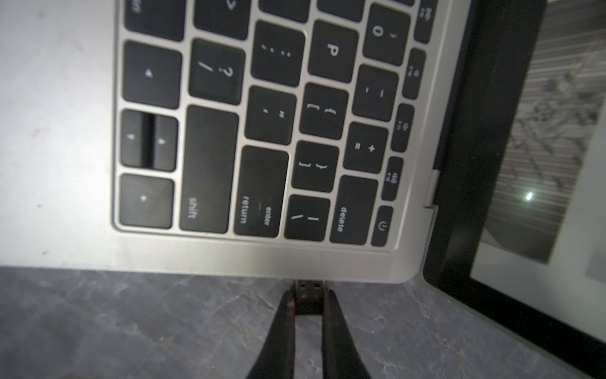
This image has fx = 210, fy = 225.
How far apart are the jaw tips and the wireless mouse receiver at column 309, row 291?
That's about 0.8 cm.

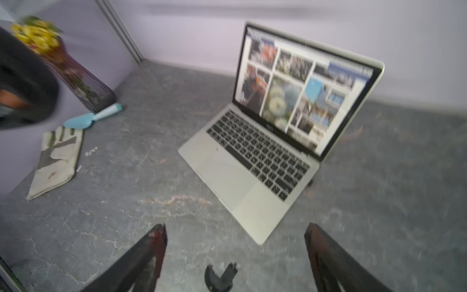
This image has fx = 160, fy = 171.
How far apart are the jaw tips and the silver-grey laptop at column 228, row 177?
That's about 30.2 cm.

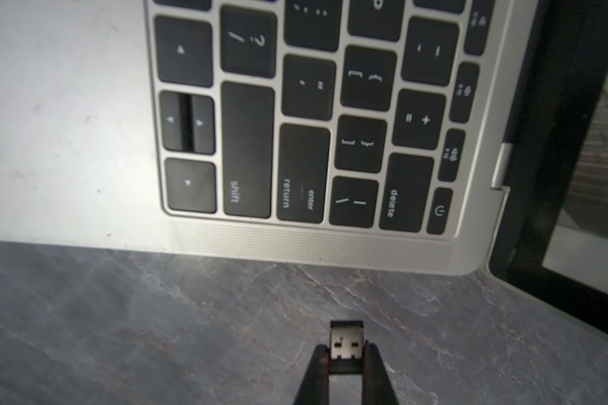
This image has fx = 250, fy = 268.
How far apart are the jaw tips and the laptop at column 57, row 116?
That's about 11.7 cm.

